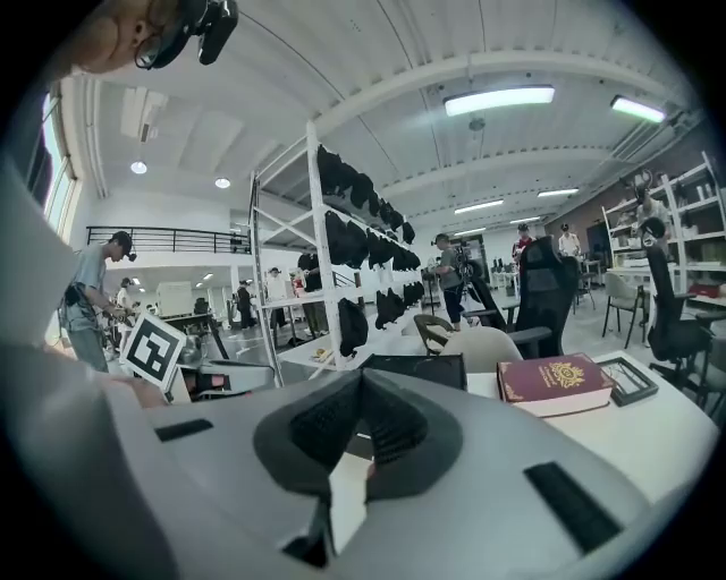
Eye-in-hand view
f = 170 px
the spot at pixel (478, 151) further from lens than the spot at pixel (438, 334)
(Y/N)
Y
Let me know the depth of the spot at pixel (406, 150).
approx. 2.03 m
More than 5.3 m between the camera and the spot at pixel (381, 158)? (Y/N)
N
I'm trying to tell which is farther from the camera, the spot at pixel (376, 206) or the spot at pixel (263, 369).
the spot at pixel (376, 206)
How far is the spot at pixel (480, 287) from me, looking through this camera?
approx. 1.20 m
